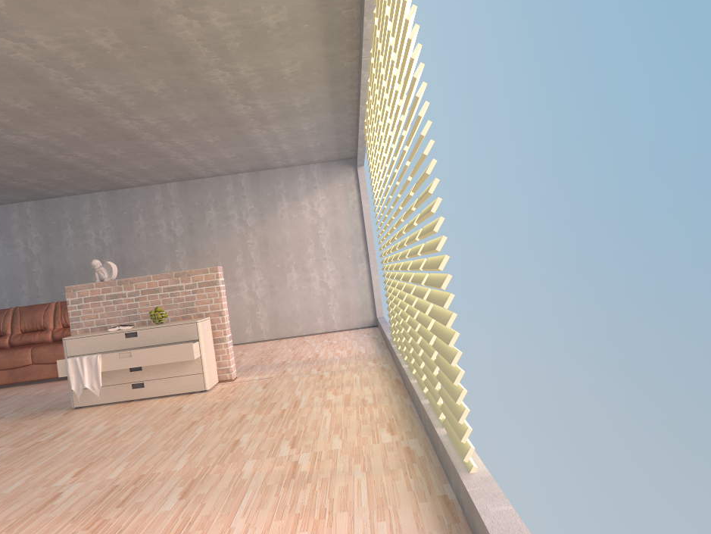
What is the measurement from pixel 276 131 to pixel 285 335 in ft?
11.4

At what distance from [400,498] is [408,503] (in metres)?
0.07

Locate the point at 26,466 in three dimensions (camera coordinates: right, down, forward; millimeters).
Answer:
(-1856, 1129, 3771)

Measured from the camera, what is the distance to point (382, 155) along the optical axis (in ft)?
15.0

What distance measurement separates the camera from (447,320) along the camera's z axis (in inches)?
88.9

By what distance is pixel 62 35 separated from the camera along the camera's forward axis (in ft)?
13.1

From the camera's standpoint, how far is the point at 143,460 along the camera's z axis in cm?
356

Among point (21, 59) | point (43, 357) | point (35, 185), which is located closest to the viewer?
point (21, 59)

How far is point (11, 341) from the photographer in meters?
8.60

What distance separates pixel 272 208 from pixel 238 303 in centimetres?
146

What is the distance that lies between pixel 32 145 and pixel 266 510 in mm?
5317

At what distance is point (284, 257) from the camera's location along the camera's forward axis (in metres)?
9.77

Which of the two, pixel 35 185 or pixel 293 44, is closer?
pixel 293 44

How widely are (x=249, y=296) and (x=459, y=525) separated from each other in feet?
25.8

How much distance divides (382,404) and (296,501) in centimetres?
166

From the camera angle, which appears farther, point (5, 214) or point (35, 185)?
point (5, 214)

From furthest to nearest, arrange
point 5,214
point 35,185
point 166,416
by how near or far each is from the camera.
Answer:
1. point 5,214
2. point 35,185
3. point 166,416

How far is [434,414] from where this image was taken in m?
3.14

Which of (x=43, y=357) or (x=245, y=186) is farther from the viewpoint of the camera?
(x=245, y=186)

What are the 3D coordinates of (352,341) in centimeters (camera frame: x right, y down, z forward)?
(-4, 91, 822)

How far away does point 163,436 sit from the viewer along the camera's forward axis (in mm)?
4104

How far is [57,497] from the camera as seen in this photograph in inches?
121

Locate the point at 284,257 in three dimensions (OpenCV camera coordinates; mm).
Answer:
(-1037, -132, 9772)
